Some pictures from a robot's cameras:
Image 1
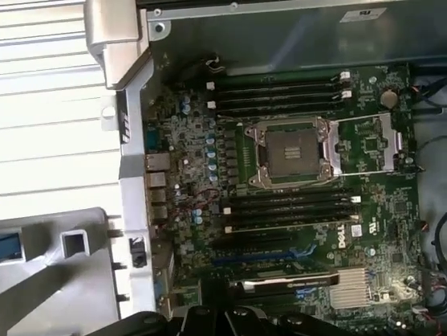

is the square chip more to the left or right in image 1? right
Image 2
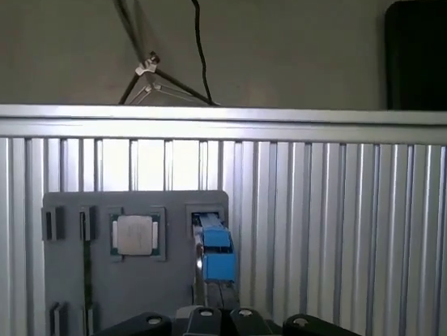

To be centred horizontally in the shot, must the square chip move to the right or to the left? right
